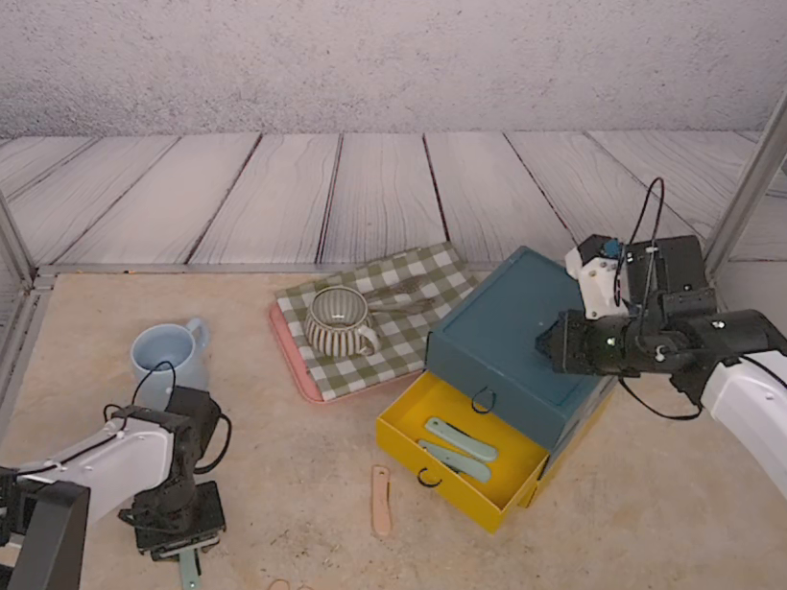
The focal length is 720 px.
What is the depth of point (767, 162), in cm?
108.1
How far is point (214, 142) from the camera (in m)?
1.09
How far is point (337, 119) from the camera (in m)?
1.06
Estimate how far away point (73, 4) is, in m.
0.93
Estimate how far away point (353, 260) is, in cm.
127.2
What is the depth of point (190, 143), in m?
1.09
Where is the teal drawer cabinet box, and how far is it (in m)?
(511, 376), 0.812 m
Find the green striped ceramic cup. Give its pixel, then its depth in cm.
(337, 326), 106.0 cm
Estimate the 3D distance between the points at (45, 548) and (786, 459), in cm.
51.0
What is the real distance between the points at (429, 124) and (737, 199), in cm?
51.4
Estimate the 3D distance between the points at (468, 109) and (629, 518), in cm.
60.4
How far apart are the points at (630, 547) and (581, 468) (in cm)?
11.6
